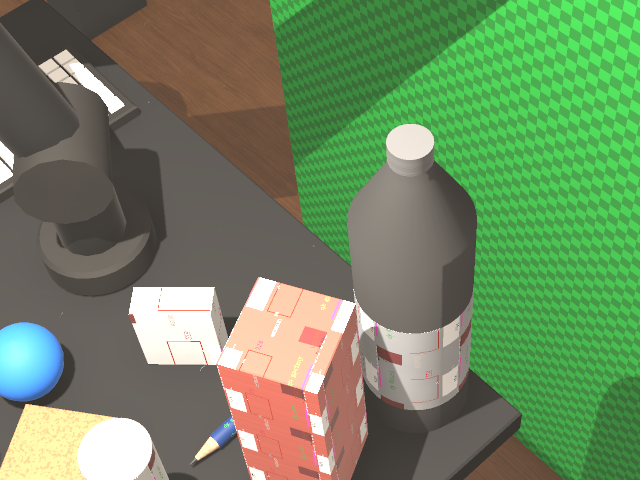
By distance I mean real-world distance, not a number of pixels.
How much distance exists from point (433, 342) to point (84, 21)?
179.0 cm

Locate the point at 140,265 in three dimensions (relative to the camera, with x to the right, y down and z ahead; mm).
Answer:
(-164, 23, 1033)

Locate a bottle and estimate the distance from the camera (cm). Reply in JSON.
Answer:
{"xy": [413, 285], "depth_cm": 75.5}

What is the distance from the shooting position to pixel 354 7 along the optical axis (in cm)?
141.9

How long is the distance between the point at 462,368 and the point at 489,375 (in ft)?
2.967

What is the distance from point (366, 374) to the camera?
0.899 m

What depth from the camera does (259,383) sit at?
75.4 centimetres

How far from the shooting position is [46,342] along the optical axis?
94.4cm

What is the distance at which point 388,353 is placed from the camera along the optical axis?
83.6 centimetres

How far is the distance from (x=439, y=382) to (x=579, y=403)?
772 mm

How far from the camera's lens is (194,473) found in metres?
0.923

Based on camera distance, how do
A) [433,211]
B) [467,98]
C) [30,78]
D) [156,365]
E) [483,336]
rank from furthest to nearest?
[483,336] → [467,98] → [156,365] → [30,78] → [433,211]

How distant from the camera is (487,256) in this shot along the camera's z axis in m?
1.535

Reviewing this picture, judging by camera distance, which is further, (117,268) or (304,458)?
(117,268)

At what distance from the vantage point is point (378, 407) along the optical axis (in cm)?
92.0

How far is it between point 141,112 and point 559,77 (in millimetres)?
435

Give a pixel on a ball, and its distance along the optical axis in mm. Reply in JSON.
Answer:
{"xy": [28, 361], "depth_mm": 929}

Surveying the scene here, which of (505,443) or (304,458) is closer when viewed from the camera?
(304,458)

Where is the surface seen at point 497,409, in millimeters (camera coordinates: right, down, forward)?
(147, 140, 935)
